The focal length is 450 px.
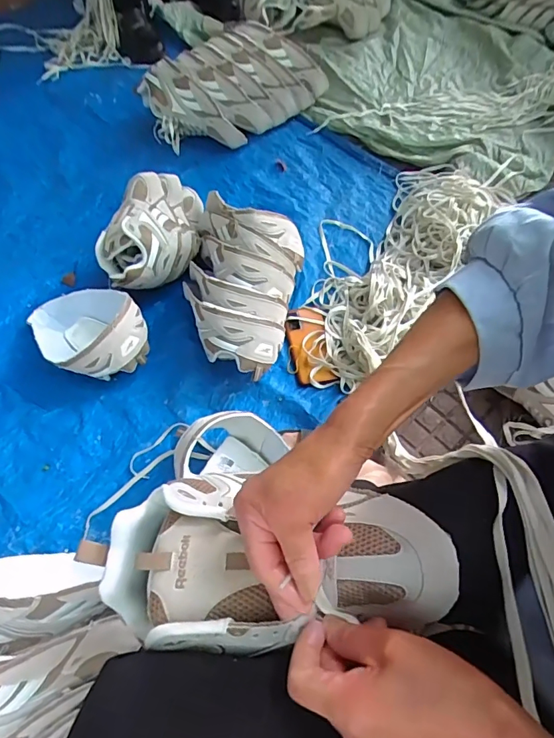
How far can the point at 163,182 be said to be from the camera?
88.7cm

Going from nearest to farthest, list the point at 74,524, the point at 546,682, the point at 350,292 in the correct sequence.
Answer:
1. the point at 546,682
2. the point at 74,524
3. the point at 350,292

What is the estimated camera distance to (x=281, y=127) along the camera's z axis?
3.611 ft

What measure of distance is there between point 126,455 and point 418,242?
0.677 metres

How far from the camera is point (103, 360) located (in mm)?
721

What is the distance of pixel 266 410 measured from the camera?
77.4 cm

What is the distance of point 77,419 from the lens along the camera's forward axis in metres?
0.760

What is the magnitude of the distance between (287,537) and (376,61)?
1369mm

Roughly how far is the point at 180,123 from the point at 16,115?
19.05 inches

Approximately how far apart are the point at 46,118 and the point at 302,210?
0.749m

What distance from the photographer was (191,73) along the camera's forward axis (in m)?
0.989

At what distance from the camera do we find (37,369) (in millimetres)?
804

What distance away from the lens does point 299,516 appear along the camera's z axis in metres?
0.261

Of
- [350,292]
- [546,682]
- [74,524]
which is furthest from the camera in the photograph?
[350,292]

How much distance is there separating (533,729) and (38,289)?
0.964 metres

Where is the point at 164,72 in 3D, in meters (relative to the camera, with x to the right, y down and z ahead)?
(-0.248, -0.653, 0.989)

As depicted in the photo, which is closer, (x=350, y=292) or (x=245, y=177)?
(x=350, y=292)

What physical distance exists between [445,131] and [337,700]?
48.50 inches

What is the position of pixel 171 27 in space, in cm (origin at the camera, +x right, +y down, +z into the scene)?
(-29.4, -95.3, 125.3)

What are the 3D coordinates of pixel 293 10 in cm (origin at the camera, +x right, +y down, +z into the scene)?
(4.3, -93.9, 117.8)

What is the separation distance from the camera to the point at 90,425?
0.759 metres

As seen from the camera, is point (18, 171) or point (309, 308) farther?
point (18, 171)

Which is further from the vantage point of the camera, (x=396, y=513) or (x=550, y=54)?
(x=550, y=54)
